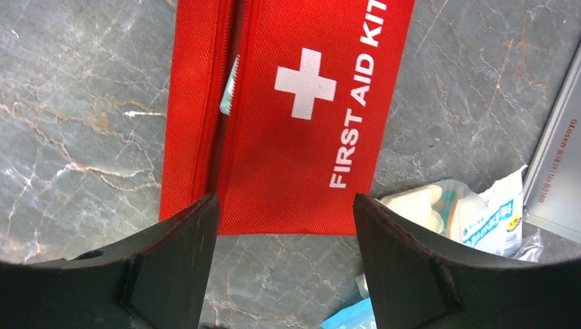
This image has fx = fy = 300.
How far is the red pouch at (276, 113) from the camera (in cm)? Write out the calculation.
Actual size ≈ 12.9 cm
Edges: (169, 105), (385, 122)
Size in the image = √((385 − 169)² + (122 − 105)²) = 217 px
Depth = focal length × actual size / size in the image = 300 × 12.9 / 217 = 17.8 cm
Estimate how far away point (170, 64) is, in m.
0.16
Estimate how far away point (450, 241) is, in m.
0.09
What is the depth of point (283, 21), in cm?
14.5
